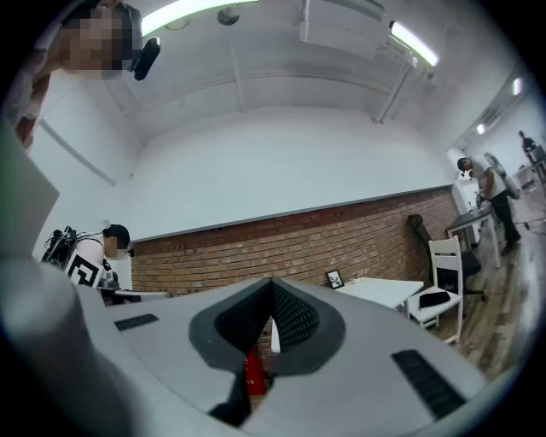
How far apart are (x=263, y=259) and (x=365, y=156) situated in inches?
62.62

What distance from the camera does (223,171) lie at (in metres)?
1.16

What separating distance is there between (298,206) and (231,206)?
0.55 meters

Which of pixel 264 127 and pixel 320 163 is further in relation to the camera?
pixel 264 127

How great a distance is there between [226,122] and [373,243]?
7.379 ft

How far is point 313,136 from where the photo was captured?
1.34 metres

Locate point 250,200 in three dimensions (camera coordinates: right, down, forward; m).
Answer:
(-0.193, -0.135, 1.053)

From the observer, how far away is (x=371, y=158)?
48.78 inches

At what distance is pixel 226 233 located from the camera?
110.4cm

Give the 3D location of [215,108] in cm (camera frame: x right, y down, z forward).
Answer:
(-83.2, -154.0, 142.7)

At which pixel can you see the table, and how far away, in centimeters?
(380, 290), 54.5 centimeters

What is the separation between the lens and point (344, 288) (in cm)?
82.6

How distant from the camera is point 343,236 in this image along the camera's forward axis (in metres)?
1.08

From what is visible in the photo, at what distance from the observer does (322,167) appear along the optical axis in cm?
116.7

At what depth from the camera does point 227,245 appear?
106.7 centimetres

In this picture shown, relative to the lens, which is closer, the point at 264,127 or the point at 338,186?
the point at 338,186

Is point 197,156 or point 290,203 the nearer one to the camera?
point 290,203

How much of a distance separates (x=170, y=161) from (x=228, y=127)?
33.09 inches
